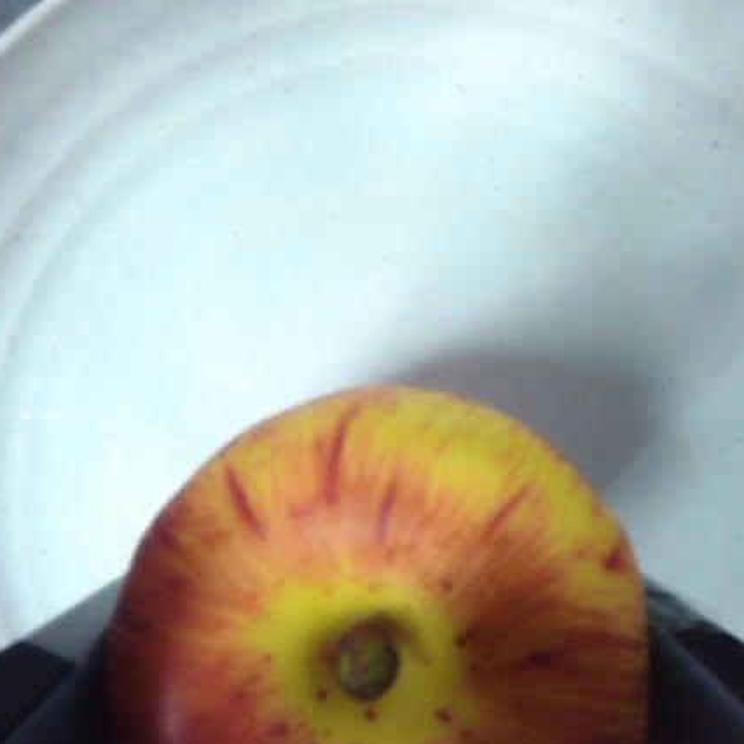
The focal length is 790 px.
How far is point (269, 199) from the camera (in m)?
0.143
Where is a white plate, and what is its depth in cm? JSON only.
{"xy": [626, 222], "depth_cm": 13.7}
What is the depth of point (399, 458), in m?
0.086
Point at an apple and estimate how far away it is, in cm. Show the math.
Position in the image: (390, 584)
Edge pixels: (116, 612), (643, 612)
Apparent span = 643 − 116 = 527 px
Physical span ≈ 6.0 cm
Distance = focal length × physical span ÷ apparent span = 790 × 6.0 ÷ 527 = 9.0 cm
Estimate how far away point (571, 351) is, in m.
0.140
